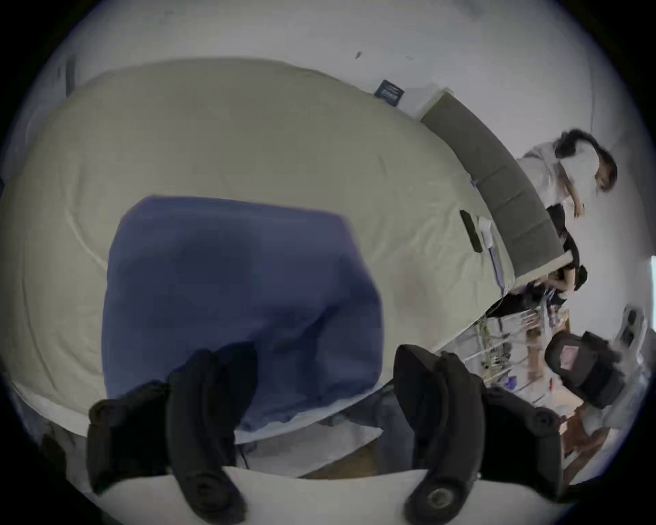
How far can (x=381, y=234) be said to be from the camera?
0.933 ft

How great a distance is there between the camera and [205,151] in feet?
0.64

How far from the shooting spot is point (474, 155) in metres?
0.71

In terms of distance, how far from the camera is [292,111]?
0.32m

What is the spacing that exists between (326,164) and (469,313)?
1.377ft

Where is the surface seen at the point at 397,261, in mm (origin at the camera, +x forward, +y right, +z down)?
(282, 104, -3)

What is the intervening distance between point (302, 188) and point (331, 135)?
189 mm

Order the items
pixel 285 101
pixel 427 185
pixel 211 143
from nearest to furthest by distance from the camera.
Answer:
pixel 211 143, pixel 285 101, pixel 427 185

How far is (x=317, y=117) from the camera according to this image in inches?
13.85

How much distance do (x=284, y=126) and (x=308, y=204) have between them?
7.20 inches

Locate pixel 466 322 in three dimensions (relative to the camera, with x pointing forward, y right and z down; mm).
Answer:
(331, 290, 125)

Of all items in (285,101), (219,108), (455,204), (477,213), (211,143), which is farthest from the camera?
(477,213)

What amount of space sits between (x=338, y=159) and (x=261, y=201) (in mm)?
179

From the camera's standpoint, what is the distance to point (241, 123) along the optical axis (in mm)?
243

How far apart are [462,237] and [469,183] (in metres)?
0.49

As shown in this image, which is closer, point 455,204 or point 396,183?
point 396,183

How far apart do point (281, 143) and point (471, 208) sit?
27.90 inches

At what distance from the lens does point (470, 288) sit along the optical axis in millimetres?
384

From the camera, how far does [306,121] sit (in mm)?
323

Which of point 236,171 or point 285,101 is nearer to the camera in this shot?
point 236,171

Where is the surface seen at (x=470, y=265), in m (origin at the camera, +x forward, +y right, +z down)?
(0.426, 0.374, 0.004)

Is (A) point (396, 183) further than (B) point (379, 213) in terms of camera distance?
Yes

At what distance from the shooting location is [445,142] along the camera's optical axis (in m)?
0.84
